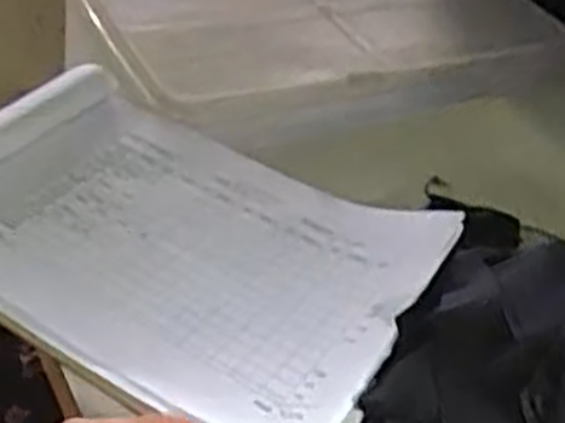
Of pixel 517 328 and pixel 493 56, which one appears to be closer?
pixel 517 328

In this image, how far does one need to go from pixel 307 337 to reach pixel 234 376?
53 millimetres

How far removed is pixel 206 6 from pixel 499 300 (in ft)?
1.505

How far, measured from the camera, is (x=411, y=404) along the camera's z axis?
0.501 meters

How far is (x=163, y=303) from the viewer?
22.78 inches

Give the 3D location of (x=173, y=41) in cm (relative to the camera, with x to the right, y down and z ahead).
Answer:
(-9.5, -14.8, 82.7)

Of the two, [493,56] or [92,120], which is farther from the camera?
[493,56]

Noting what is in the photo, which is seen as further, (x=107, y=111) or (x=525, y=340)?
(x=107, y=111)

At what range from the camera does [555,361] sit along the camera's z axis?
0.452 meters

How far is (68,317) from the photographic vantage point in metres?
0.562

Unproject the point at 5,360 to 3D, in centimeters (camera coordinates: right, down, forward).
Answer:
(-25.8, 13.9, 87.7)

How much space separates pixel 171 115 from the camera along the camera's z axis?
73.5cm

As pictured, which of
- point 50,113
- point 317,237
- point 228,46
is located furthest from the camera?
point 228,46

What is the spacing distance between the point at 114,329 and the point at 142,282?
0.159 feet

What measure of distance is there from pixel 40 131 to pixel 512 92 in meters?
0.382

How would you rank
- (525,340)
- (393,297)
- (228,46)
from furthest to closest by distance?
1. (228,46)
2. (393,297)
3. (525,340)

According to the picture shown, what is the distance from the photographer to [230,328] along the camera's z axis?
1.833 ft

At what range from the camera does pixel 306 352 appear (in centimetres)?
54.8

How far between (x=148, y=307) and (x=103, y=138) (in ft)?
0.562

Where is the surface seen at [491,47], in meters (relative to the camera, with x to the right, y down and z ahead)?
(0.187, -0.147, 0.865)

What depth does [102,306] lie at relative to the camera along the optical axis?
575 millimetres

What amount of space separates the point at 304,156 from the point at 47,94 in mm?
198

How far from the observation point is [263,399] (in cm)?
51.9
